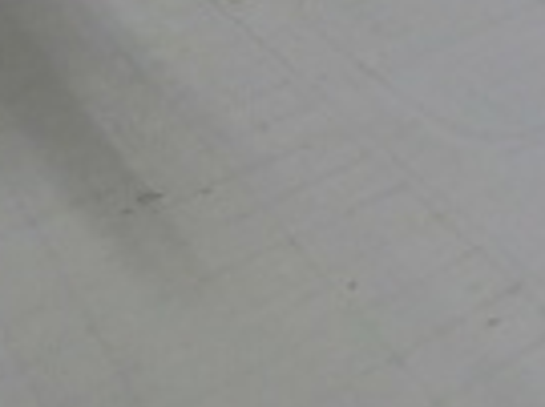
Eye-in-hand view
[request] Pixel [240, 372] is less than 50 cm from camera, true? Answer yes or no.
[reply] yes
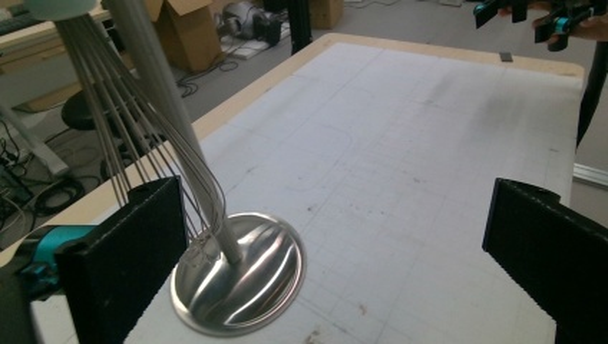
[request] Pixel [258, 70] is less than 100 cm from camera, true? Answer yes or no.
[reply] no
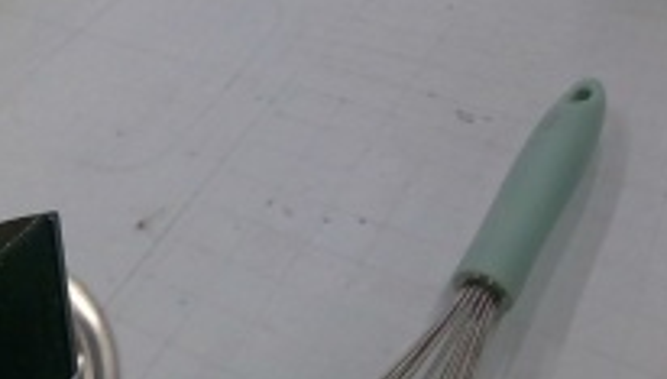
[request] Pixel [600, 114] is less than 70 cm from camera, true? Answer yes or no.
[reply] yes
